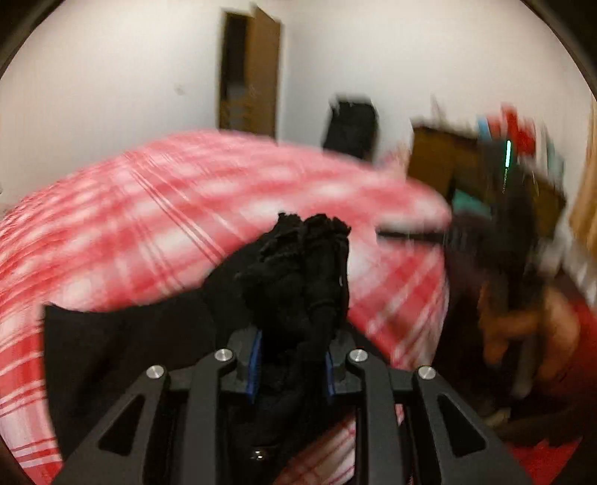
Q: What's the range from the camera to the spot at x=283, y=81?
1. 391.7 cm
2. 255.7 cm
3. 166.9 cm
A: 2. 255.7 cm
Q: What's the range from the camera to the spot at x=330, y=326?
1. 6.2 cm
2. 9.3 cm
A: 2. 9.3 cm
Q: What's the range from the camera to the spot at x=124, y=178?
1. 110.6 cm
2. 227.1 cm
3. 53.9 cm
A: 3. 53.9 cm
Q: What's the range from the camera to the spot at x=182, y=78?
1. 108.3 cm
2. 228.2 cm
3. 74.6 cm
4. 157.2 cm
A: 4. 157.2 cm
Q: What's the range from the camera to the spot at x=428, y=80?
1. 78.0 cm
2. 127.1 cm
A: 2. 127.1 cm
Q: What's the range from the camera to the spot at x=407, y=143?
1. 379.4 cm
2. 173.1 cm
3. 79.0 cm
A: 2. 173.1 cm
